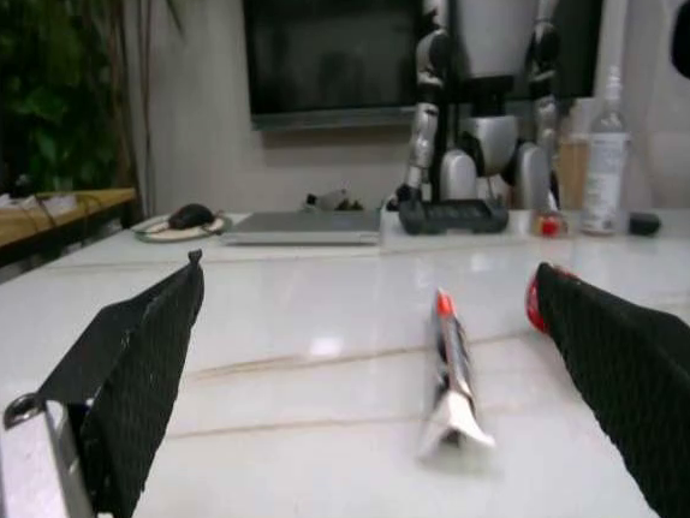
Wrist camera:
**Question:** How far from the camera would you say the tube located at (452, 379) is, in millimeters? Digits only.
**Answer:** 319

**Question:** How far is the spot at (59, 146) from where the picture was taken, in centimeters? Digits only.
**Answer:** 224.6

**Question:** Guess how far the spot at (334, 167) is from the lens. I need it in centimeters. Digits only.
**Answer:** 265.4

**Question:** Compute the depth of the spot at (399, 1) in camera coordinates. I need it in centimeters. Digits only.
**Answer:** 230.7

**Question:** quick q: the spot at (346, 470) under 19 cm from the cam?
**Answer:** No

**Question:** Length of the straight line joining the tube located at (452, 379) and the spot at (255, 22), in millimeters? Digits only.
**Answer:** 2492

